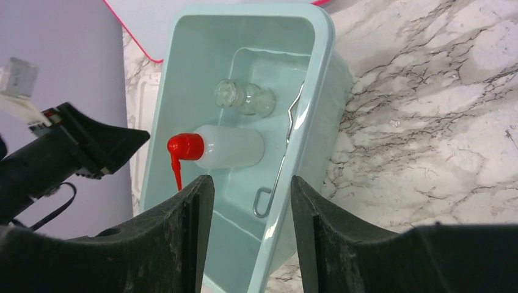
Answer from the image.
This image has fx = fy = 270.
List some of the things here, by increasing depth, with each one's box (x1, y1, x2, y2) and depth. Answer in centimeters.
- light green plastic bin: [140, 4, 352, 293]; 32.7 cm
- white squeeze bottle: [167, 125, 264, 190]; 33.0 cm
- clear glass jar: [214, 79, 275, 118]; 36.0 cm
- white cutting board: [103, 0, 315, 63]; 47.6 cm

